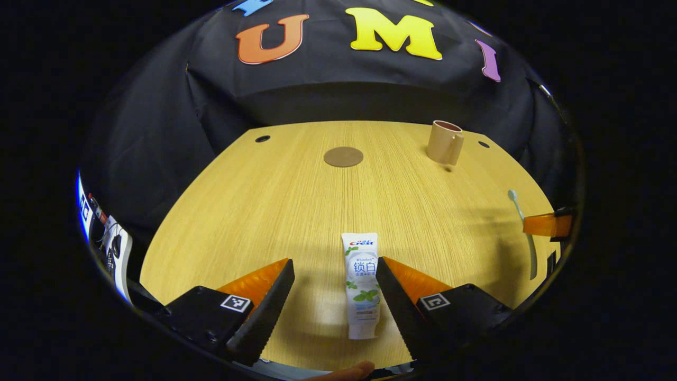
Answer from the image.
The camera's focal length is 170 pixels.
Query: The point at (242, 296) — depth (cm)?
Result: 7.6 cm.
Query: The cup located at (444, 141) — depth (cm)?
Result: 27.2 cm.
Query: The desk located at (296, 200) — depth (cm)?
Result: 25.0 cm.
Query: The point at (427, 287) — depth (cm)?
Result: 8.6 cm.
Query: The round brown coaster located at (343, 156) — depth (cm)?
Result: 33.3 cm.
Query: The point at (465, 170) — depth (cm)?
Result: 29.0 cm.
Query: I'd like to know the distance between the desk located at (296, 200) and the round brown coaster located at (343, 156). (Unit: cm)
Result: 14.8 cm.
